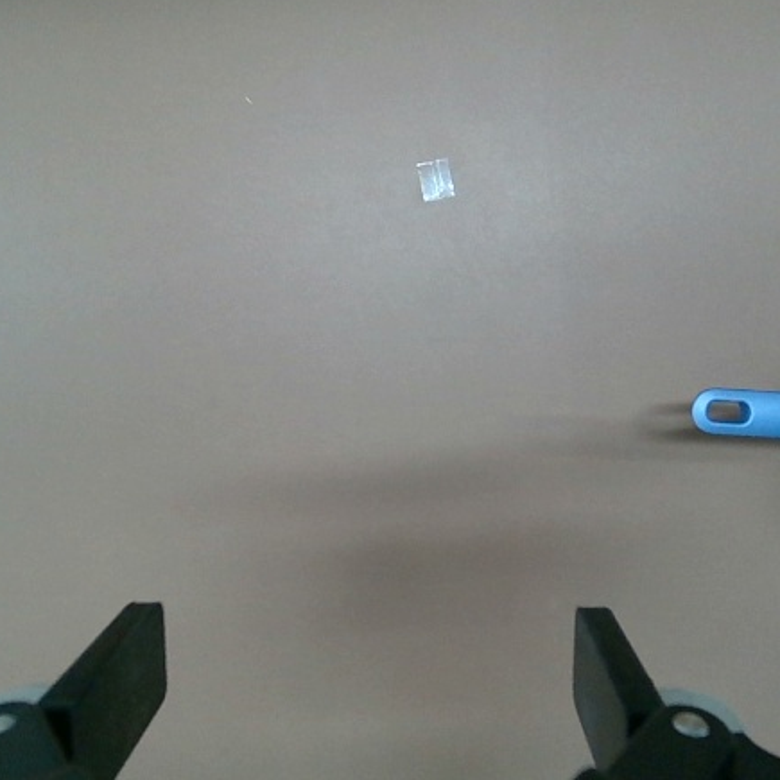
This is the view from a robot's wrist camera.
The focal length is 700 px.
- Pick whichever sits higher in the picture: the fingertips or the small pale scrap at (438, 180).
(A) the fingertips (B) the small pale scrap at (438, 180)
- B
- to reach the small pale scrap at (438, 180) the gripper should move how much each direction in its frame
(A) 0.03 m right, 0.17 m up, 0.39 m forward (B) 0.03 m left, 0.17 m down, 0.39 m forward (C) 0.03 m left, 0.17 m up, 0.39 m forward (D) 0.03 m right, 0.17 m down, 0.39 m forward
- A
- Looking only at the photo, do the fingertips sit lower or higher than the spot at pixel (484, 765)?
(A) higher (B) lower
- A
